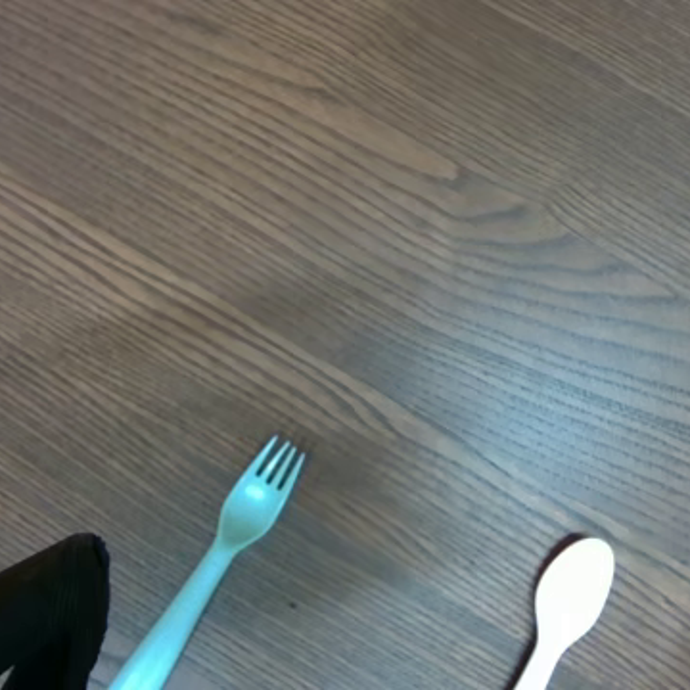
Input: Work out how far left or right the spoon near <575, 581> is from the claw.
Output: 78 mm to the right.
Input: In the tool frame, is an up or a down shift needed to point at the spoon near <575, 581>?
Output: Down.
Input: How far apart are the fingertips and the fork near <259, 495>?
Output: 219 mm.
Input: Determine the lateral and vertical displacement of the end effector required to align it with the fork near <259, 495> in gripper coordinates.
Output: 75 mm to the left and 122 mm down.
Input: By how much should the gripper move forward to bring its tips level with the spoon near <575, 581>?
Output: 153 mm.
